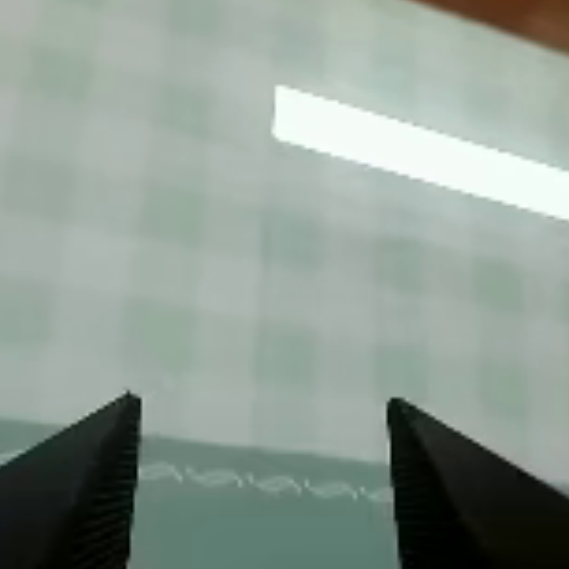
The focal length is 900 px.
what is distance of the spot at (x=68, y=373) to the camera
I need it in m. About 0.460 m.
Say how far the spot at (x=79, y=280) is from the spot at (x=91, y=91). I need it in m. Just about 0.124 m.
Tell me which of the spot at (x=340, y=94) and the spot at (x=109, y=206) sits nearer to the lens. I'd say the spot at (x=109, y=206).
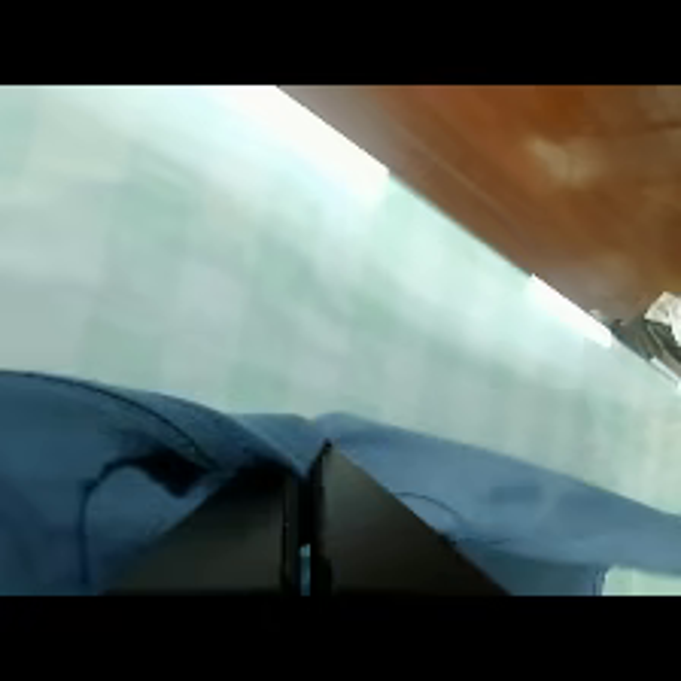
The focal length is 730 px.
what is distance of the spot at (x=214, y=190) to the camera
I need it in m. About 0.333 m.
Say how far the spot at (x=542, y=418) is from the spot at (x=156, y=293). I need it in m. Just about 0.368 m.
Tell me which of the spot at (x=542, y=418) and the spot at (x=427, y=220) sits nearer to the lens. I'd say the spot at (x=427, y=220).
